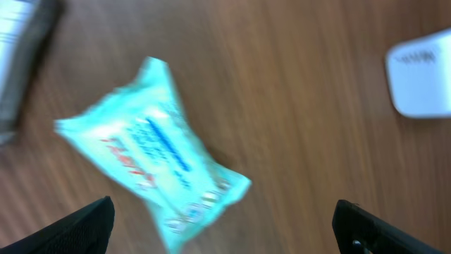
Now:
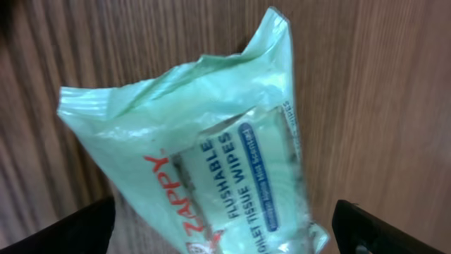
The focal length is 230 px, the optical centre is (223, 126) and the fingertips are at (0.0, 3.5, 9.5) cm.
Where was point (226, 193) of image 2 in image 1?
[147, 151]
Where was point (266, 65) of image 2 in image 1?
[154, 85]
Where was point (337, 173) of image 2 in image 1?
[251, 138]
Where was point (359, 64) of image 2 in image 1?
[233, 67]
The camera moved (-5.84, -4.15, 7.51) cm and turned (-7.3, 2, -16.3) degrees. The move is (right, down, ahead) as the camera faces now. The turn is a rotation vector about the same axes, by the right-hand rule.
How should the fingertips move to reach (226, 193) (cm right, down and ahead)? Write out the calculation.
Match in image 1: (147, 151)
Lens distortion: small
With the camera's turn undone = (147, 151) rotated by (7.3, -2, 16.3) degrees = (138, 98)
Disparity in y = 98 − 193 = -95 px
Pixels from centre = 98 − 126 = -28 px
Depth = (focal length × move down − pixels from centre × move ahead) / disparity = (230 × (-4.15) − (-28) × 7.51) / (-95) = (-954.5 − (-210.28)) / (-95) = -744.22 / (-95) = 7.8 cm
Right of the camera = (x − centre x) × depth / focal length = (226 − 223) × 7.8 / 230 = 0.1 cm
Down from the camera = (y − centre y) × depth / focal length = (193 − 126) × 7.8 / 230 = 2.3 cm
Offset = (right, down, depth) − fingertips = (0.1, 2.3, 7.8) − (0.0, 3.5, 9.5) = (0.1, -1.2, -1.7) cm
Between the fingers? maybe
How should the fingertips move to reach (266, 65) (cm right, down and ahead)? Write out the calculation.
Match in image 1: (154, 85)
Lens distortion: small
With the camera's turn undone = (154, 85) rotated by (7.3, -2, 16.3) degrees = (162, 34)
Disparity in x = 162 − 266 = -104 px
Pixels from centre = 162 − 223 = -61 px
Depth = (focal length × move right − pixels from centre × move ahead) / disparity = (230 × (-5.84) − (-61) × 7.51) / (-104) = (-1343.2 − (-458.11)) / (-104) = -885.09 / (-104) = 8.5 cm
Right of the camera = (x − centre x) × depth / focal length = (266 − 223) × 8.5 / 230 = 1.6 cm
Down from the camera = (y − centre y) × depth / focal length = (65 − 126) × 8.5 / 230 = -2.3 cm
Offset = (right, down, depth) − fingertips = (1.6, -2.3, 8.5) − (0.0, 3.5, 9.5) = (1.6, -5.8, -1.0) cm
Between the fingers? no
